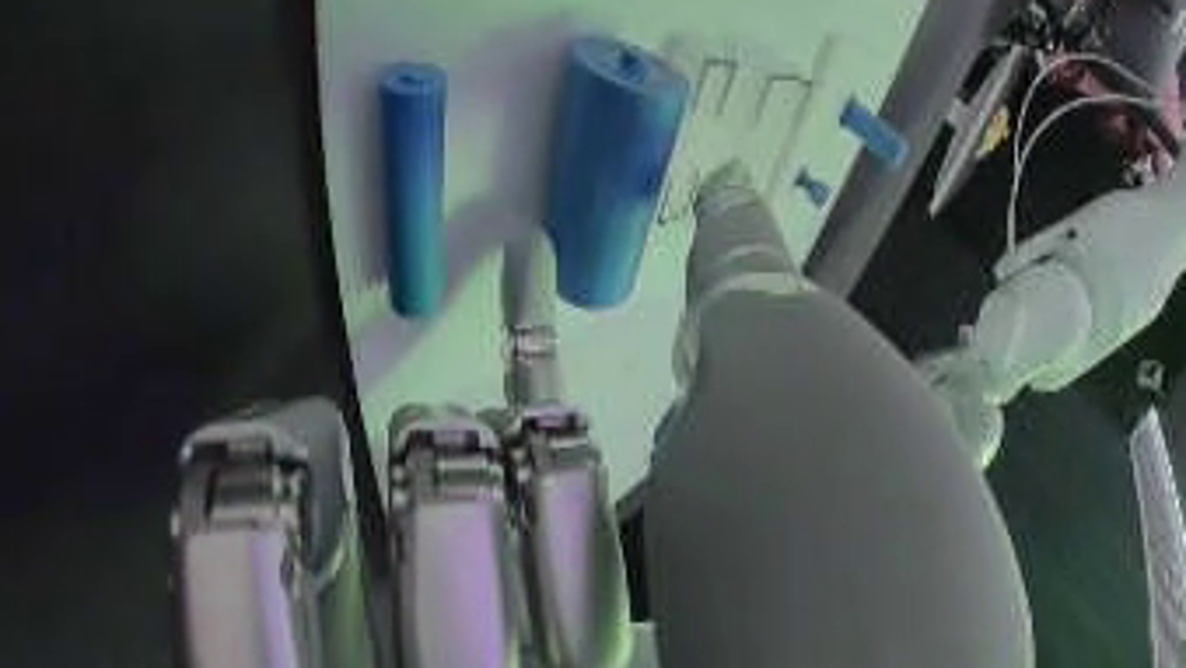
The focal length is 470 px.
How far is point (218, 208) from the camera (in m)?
0.075
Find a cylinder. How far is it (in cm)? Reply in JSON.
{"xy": [624, 106], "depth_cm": 10.8}
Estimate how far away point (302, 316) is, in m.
0.106
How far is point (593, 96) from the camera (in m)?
0.109
